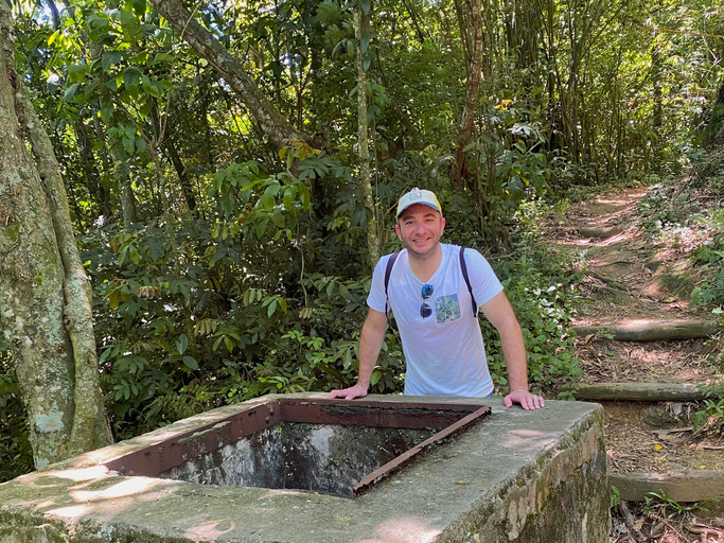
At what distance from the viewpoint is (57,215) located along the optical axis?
3.30m

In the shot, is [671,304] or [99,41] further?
[671,304]

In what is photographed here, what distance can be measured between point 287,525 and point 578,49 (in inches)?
491

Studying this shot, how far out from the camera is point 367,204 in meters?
4.68

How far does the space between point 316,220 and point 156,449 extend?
3253 mm

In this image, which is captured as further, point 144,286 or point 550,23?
point 550,23

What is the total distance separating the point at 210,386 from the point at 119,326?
0.92 metres

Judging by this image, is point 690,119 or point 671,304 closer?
point 671,304

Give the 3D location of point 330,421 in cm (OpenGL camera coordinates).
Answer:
(-15, -71, -286)

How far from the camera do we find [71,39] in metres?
4.81

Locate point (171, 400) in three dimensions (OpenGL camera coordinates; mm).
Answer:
(-1531, -1034, -4851)

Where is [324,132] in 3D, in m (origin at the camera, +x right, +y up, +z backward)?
(-0.34, 1.28, -5.53)

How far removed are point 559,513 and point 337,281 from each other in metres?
2.95

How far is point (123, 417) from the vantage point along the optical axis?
5.06 m

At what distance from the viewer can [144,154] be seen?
489 centimetres

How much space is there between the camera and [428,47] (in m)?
5.67

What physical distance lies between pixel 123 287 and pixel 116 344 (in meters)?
0.65

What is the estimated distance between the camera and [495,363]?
5079mm

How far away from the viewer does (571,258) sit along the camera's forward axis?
6.98 m

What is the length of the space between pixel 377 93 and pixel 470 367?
264 centimetres

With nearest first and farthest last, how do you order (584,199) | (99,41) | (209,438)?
1. (209,438)
2. (99,41)
3. (584,199)

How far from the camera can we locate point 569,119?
501 inches

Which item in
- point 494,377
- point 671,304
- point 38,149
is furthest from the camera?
point 671,304
